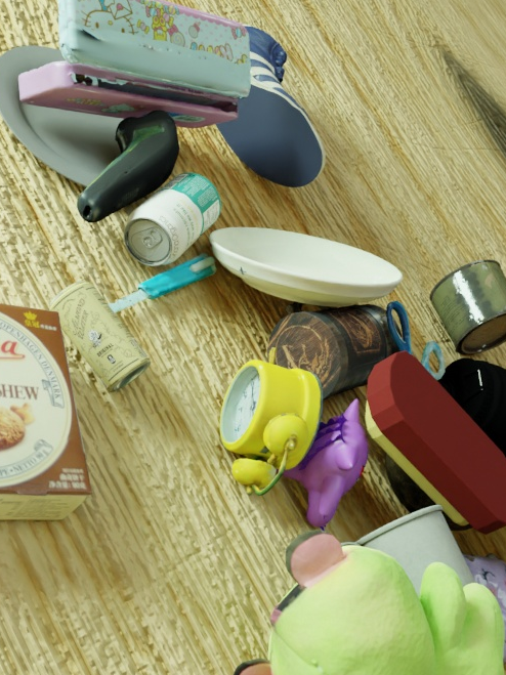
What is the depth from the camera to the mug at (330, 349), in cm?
86.3
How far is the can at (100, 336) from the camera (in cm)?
70.5
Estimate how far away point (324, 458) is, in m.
0.73
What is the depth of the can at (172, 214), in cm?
83.1
